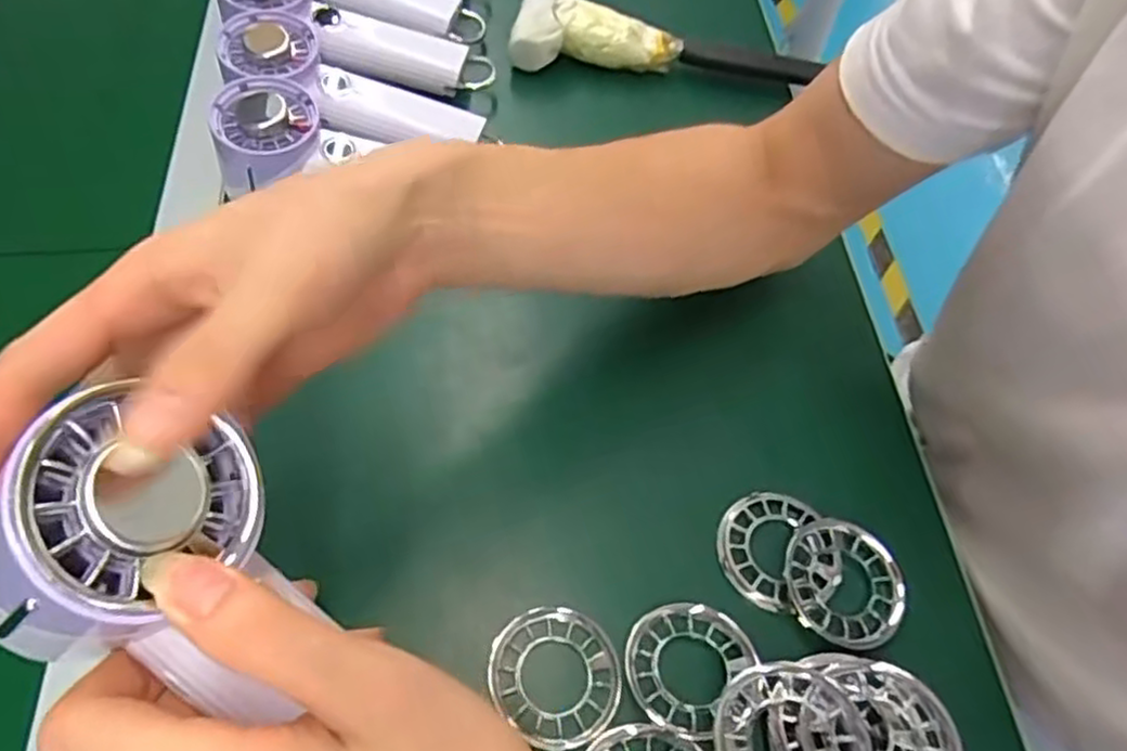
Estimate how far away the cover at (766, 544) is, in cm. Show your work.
Opposite edges: (791, 496), (754, 606)
Physical size ≈ 5.7 cm
Size in the image = √((791 - 754)² + (606 - 496)²) = 116 px
Focal length ≈ 740 px
Distance from the camera = focal length × physical size / size in the image = 740 × 5.7 / 116 = 36.4 cm
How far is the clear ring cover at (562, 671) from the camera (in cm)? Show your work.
Opposite edges: (555, 606), (555, 750)
Physical size ≈ 6.7 cm
Size in the image = 750 - 606 = 144 px
Distance from the camera = focal length × physical size / size in the image = 740 × 6.7 / 144 = 34.4 cm
